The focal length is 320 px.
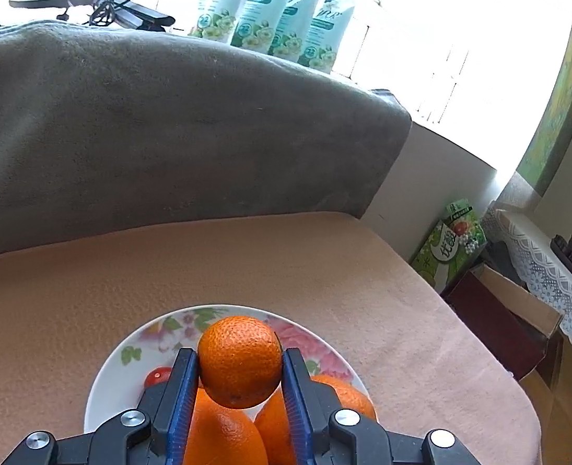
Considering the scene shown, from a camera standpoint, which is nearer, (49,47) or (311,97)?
(49,47)

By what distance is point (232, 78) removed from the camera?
24.7 cm

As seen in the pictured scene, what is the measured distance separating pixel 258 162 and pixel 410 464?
298 mm

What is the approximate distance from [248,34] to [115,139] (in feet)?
1.051

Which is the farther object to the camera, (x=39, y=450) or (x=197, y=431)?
(x=197, y=431)

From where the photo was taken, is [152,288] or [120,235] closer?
[152,288]

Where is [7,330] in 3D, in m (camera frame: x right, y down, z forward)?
(-0.197, 0.064, 0.157)

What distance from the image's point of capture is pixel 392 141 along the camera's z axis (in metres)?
0.430

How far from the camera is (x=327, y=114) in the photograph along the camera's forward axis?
339mm

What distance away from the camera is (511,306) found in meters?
0.636

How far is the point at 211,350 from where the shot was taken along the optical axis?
0.105m

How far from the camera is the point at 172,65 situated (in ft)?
0.685

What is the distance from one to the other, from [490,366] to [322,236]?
27.7 cm

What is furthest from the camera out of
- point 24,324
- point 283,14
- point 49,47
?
point 283,14

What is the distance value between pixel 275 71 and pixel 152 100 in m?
0.118

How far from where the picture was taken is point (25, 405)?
0.415ft

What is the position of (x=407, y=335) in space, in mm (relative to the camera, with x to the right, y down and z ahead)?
(132, 104, 315)

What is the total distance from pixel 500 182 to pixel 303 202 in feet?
2.721

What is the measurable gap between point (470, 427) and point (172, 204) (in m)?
0.364

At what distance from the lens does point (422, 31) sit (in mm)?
1392

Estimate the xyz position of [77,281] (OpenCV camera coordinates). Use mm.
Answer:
(-167, 36, 218)

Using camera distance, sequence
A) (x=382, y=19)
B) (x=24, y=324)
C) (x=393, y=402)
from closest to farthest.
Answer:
1. (x=24, y=324)
2. (x=393, y=402)
3. (x=382, y=19)

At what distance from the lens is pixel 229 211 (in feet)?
1.137
